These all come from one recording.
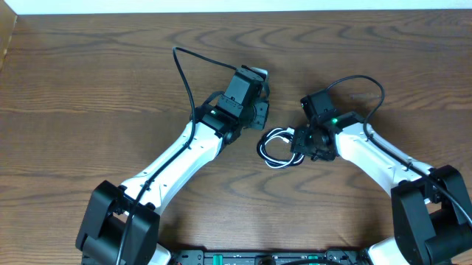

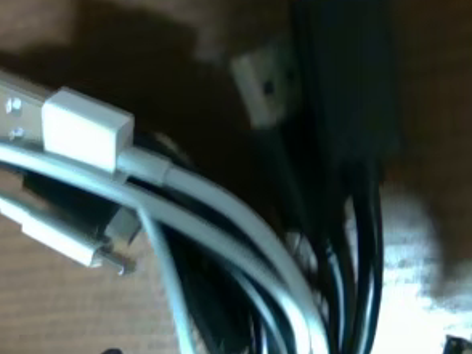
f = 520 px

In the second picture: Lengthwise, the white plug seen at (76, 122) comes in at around 1.6 cm.
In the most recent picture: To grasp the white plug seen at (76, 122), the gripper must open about 1.1 cm.
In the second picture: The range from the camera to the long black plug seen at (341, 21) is 8.0 cm.
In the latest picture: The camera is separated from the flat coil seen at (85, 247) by 10.4 cm.
